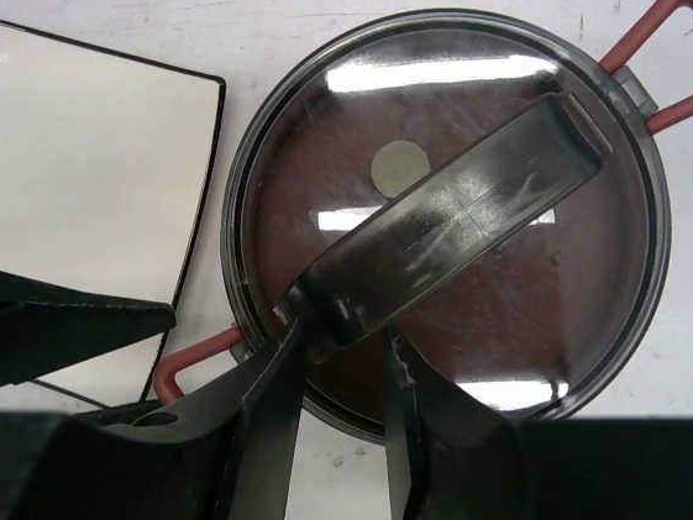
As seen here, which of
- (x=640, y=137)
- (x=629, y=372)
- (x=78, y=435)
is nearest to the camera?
(x=78, y=435)

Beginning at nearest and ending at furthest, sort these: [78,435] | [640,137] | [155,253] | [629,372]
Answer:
[78,435]
[640,137]
[629,372]
[155,253]

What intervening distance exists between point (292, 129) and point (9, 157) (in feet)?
0.88

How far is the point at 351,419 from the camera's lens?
15.7 cm

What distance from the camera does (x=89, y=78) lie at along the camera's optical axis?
0.33 meters

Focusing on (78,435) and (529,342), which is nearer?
(78,435)

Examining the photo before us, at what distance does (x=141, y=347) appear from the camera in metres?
0.31

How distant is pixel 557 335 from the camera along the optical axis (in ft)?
0.51

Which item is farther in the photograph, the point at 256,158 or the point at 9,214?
the point at 9,214

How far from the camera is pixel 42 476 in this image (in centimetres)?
3.5

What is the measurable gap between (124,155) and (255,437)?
0.29 m

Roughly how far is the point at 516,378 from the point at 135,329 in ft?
0.51

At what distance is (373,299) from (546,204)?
5.5 cm

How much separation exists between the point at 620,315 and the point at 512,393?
4.3cm

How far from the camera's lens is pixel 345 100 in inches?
6.40

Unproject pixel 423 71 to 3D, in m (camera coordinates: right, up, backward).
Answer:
(0.025, 0.062, -0.159)

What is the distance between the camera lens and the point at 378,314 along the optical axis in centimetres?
13.7

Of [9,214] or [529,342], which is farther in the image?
[9,214]

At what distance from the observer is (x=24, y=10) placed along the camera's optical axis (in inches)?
13.21

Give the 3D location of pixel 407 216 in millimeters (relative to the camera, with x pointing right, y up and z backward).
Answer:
(17, 12, -136)

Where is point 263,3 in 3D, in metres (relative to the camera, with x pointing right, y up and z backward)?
(-0.053, 0.165, -0.318)

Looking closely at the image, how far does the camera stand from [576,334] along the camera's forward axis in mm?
154
